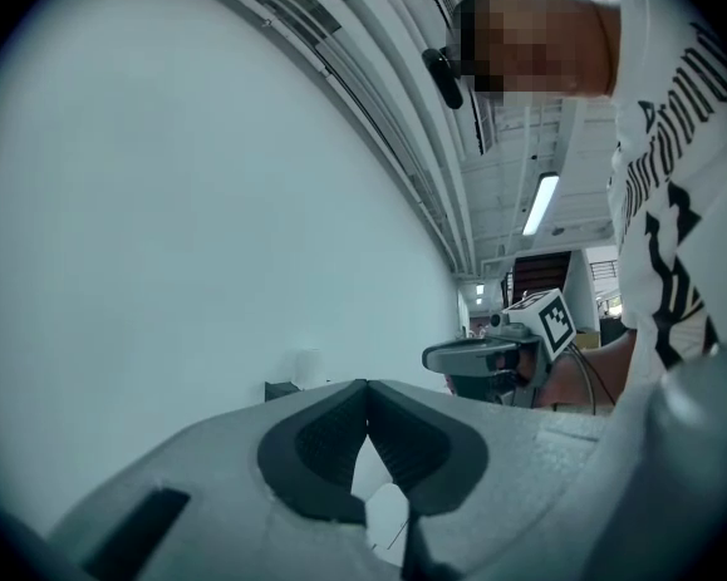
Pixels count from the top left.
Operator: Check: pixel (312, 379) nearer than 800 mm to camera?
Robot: Yes
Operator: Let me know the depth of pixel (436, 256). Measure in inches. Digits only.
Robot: 105
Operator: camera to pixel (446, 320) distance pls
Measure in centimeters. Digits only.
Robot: 288
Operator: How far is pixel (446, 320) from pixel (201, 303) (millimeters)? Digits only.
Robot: 3078
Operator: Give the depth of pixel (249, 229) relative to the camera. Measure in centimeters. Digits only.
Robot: 46
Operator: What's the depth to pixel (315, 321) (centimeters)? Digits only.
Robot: 64
